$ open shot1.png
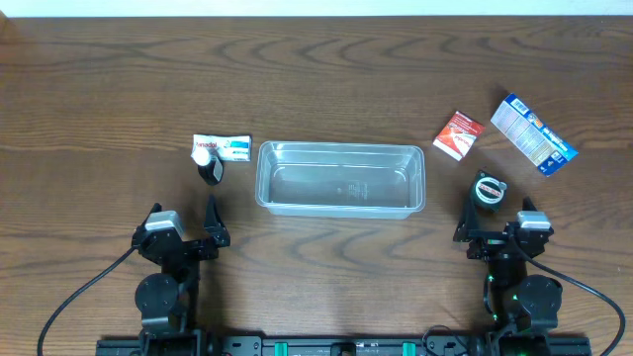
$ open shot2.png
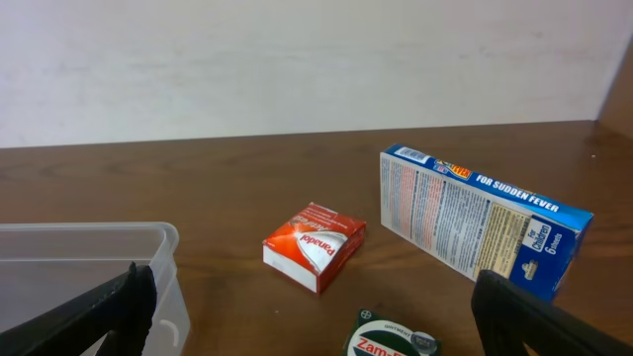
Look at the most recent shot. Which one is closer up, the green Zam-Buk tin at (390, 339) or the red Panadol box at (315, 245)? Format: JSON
{"result": "green Zam-Buk tin"}
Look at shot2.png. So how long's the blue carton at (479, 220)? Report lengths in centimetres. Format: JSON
{"result_cm": 17}
